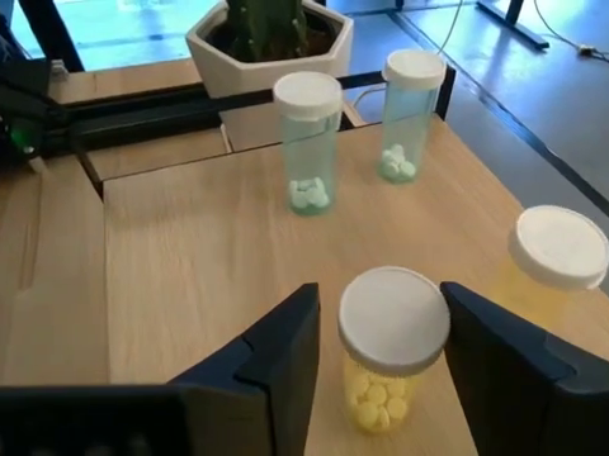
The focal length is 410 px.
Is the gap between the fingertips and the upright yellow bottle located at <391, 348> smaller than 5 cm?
yes
